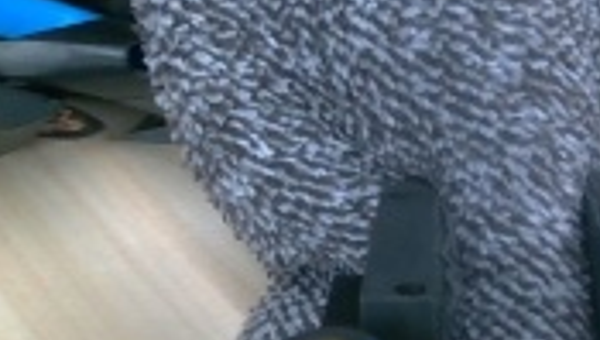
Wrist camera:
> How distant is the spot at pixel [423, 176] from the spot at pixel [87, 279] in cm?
Going straight from the spot at pixel [87, 279] to the spot at pixel [423, 176] covers 7.7 cm.
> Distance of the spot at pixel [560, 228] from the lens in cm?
The photo places the spot at pixel [560, 228] at a depth of 8.9 cm.
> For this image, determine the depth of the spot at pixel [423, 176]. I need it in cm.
From the lens, the spot at pixel [423, 176] is about 9.6 cm away.
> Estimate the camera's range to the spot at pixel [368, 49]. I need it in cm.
The spot at pixel [368, 49] is at a depth of 9.7 cm.
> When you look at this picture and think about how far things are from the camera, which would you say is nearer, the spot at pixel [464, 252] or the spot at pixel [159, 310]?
Between the spot at pixel [464, 252] and the spot at pixel [159, 310], the one more in the foreground is the spot at pixel [464, 252].
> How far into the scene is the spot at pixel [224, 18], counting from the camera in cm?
In camera coordinates, the spot at pixel [224, 18] has a depth of 9.9 cm.
